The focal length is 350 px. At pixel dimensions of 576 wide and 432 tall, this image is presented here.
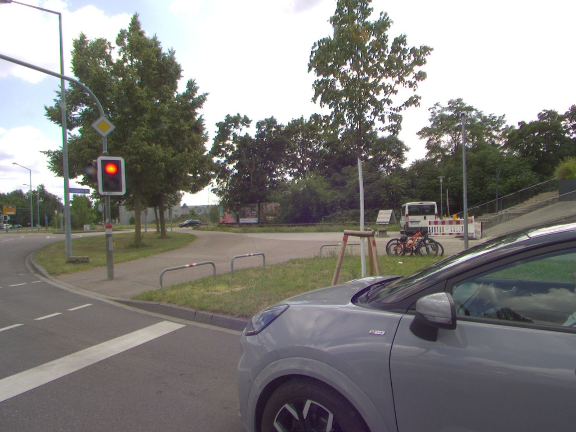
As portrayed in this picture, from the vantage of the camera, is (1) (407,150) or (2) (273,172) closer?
(1) (407,150)

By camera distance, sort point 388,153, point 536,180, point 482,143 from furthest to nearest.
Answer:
point 388,153
point 482,143
point 536,180

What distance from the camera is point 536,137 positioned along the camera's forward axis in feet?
119

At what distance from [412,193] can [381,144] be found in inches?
1567

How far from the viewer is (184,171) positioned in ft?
60.3

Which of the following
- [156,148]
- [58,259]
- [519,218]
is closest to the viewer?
[58,259]

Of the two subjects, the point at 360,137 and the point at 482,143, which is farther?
the point at 482,143

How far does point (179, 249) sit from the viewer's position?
1792 cm

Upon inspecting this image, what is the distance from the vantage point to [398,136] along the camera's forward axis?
5.92 m

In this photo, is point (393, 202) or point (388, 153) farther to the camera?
point (388, 153)

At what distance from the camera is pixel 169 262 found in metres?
13.0

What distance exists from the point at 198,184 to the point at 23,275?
58.7 feet

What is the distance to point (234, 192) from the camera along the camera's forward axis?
5196cm

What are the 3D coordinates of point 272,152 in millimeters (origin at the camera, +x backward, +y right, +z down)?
(-52474, -2193, -9018)

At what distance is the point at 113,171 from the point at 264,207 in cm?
4107

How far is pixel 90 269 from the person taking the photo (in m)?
11.8

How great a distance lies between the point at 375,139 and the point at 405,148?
139 ft

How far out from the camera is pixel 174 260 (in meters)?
13.3

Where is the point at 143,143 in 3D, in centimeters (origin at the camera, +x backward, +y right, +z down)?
(-1773, -700, -338)

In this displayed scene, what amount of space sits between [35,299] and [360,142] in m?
7.15

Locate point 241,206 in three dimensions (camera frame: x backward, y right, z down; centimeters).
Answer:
(-5336, -684, -140)

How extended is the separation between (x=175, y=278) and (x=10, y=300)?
132 inches

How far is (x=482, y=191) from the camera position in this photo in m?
39.1
